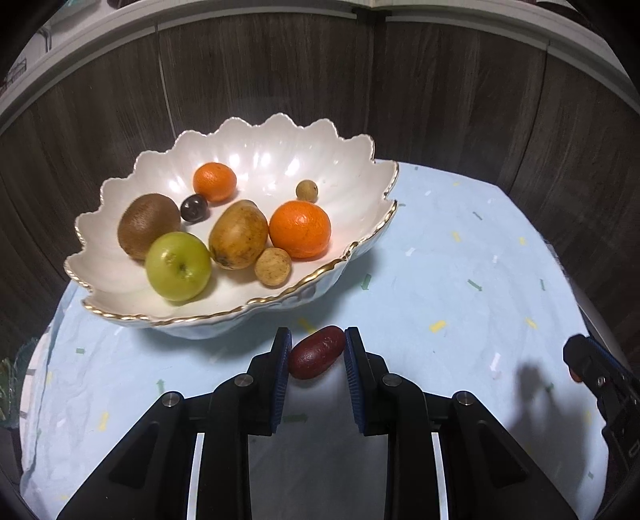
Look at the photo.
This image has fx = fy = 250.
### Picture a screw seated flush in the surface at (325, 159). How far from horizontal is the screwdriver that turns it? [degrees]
34

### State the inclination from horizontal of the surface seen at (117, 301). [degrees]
66

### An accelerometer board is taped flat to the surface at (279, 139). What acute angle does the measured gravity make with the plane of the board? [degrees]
37

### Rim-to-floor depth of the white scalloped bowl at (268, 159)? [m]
0.06

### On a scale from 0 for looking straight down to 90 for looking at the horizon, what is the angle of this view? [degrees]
43

